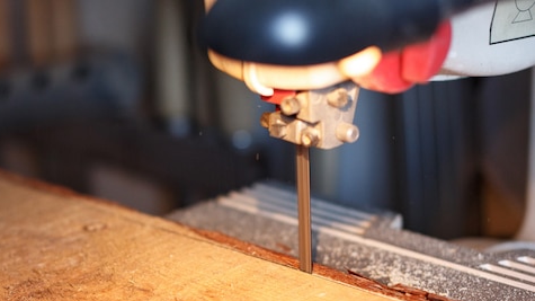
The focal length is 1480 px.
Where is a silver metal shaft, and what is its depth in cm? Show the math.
Location: (303, 209)
Opposite edges: (302, 145), (305, 272)
Size in pixels = sqrt((305 - 302)^2 + (272 - 145)^2) = 127 px
True size: about 12.0 cm
Distance from the camera = focal length * true size / size in pixels = 1480 * 12.0 / 127 = 139.8 cm
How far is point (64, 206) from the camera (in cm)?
167.6
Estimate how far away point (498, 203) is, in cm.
171.3
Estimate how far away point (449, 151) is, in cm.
177.2
